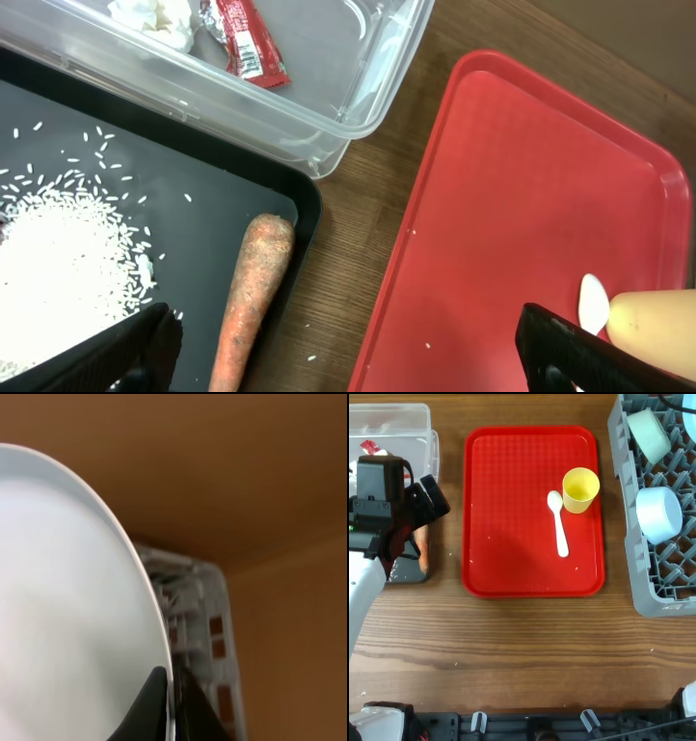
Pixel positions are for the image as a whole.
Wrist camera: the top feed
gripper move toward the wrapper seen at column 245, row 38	left 78 mm; up 62 mm; forward 223 mm
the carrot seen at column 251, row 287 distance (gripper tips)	147 mm
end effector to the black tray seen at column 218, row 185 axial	167 mm
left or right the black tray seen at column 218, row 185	left
